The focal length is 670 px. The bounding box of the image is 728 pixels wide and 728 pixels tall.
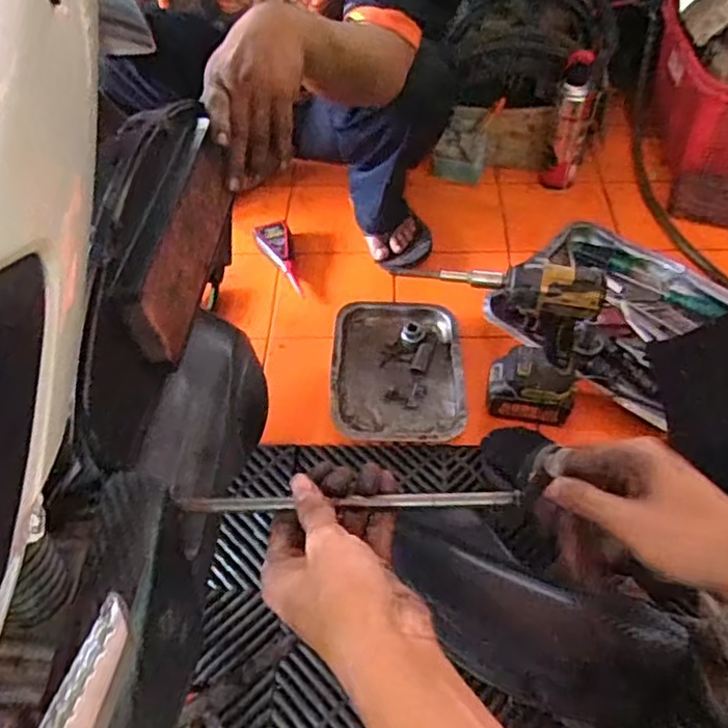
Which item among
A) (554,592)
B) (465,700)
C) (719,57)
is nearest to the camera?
(465,700)

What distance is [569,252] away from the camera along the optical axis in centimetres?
112.2

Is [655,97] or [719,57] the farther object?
[655,97]

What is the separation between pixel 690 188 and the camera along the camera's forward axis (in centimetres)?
121.5

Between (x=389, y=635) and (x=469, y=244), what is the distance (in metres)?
0.945

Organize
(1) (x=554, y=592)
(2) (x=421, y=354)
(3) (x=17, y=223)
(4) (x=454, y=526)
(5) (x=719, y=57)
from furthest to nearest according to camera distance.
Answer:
(5) (x=719, y=57)
(2) (x=421, y=354)
(4) (x=454, y=526)
(1) (x=554, y=592)
(3) (x=17, y=223)

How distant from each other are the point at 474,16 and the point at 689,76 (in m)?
0.425

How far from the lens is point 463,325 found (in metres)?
1.050

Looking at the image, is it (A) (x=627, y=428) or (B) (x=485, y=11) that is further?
(B) (x=485, y=11)

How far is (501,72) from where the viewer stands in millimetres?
1160

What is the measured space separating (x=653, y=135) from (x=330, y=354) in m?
0.823

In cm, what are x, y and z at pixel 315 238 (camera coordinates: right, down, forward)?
(-8.8, -22.6, 120.5)

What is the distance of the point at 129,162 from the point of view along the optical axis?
1.558 feet

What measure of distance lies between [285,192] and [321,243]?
0.419 feet

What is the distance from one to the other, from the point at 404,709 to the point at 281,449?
64.1 centimetres

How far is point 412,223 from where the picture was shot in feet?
3.891

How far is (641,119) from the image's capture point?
131.3 cm

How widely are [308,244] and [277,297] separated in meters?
0.139

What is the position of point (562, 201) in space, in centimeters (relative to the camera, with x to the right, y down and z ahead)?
(37.5, -30.7, 125.7)

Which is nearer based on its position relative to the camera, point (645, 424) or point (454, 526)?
point (454, 526)

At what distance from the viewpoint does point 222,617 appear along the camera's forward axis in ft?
2.562

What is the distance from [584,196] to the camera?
1246 millimetres

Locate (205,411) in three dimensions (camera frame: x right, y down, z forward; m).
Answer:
(-0.128, 0.038, 0.542)
